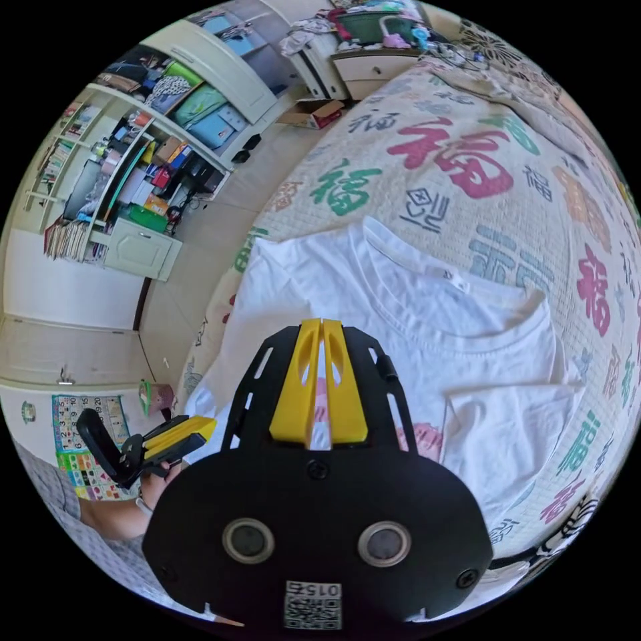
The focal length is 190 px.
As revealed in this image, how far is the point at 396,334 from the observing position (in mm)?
185

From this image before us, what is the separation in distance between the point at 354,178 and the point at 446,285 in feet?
0.667

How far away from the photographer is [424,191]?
0.182m

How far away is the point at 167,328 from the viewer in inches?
51.24

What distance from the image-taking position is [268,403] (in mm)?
68

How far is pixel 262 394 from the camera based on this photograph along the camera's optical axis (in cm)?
7.2

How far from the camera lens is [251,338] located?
269 mm

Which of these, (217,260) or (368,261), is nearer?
(368,261)

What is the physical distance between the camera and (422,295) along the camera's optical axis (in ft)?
0.584

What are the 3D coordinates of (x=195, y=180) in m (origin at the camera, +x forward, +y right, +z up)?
(1.032, -0.994, 1.169)

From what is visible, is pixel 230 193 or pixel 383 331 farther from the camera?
pixel 230 193

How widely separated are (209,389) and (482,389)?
15.90 inches

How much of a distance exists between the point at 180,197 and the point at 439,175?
7.328 feet

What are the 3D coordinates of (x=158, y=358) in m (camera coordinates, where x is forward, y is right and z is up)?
(1.369, -1.516, -0.307)

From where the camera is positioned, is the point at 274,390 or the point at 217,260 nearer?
the point at 274,390

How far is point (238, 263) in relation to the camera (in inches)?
11.96

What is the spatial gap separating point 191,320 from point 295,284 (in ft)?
4.057

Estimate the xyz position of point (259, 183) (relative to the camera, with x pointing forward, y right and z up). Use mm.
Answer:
(1007, -399, 958)

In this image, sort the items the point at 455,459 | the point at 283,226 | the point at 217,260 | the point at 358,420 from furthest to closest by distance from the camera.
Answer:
1. the point at 217,260
2. the point at 283,226
3. the point at 455,459
4. the point at 358,420

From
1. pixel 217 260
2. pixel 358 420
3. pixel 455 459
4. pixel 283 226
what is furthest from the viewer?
pixel 217 260

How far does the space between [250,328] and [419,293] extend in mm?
232

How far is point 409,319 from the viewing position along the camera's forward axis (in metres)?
0.181

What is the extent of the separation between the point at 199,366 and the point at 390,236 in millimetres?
385
